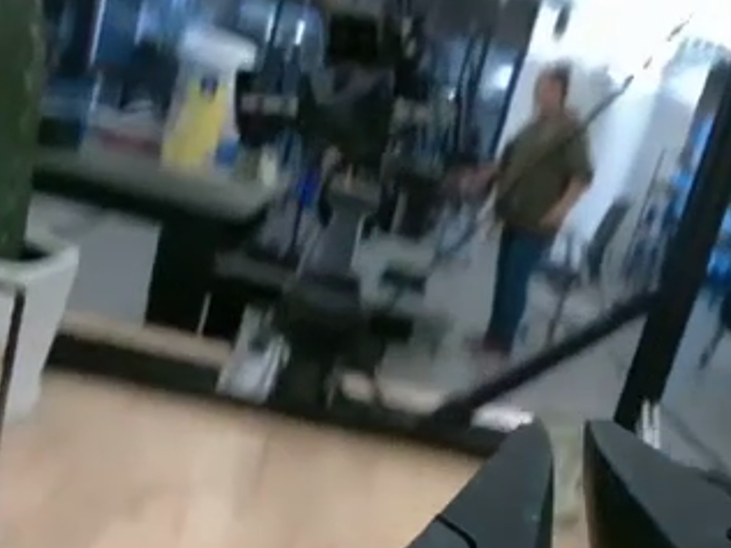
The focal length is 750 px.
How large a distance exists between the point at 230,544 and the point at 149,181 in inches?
27.91

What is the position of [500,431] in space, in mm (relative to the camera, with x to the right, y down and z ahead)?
(159, 184, 856)

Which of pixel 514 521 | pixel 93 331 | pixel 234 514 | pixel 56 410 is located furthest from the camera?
pixel 93 331

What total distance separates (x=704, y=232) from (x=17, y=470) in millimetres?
658

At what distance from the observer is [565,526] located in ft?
2.272

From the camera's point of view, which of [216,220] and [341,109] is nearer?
[341,109]

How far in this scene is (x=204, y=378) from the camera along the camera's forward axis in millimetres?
812

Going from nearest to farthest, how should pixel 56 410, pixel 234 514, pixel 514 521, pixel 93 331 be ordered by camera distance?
pixel 514 521 → pixel 234 514 → pixel 56 410 → pixel 93 331

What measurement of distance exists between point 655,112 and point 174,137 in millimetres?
3386

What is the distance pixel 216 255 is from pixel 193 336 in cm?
12.9

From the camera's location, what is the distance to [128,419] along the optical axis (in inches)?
28.11

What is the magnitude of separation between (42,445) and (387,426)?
0.325m

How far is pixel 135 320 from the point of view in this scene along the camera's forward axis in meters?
1.169

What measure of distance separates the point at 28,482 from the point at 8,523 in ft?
0.185

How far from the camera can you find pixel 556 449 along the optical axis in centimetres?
69.3

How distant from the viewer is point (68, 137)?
47.50 inches

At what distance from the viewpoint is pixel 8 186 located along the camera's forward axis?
62.1cm

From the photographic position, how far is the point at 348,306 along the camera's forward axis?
0.776 meters

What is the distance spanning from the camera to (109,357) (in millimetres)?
811

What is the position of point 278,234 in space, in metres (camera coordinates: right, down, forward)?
(-0.133, -0.061, 1.246)

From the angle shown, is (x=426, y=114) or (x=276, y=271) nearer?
(x=426, y=114)

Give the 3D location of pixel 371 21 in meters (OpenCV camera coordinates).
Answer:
(0.007, -0.198, 0.611)

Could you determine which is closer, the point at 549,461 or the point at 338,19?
the point at 549,461
